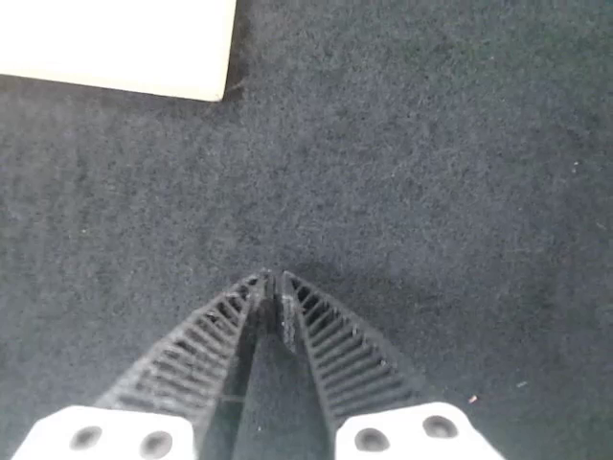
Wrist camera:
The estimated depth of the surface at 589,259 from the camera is 5 inches.
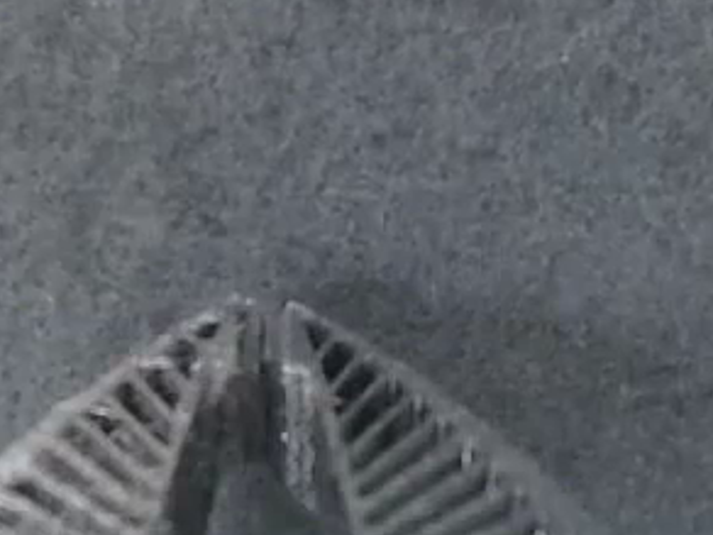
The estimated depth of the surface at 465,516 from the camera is 4 inches.
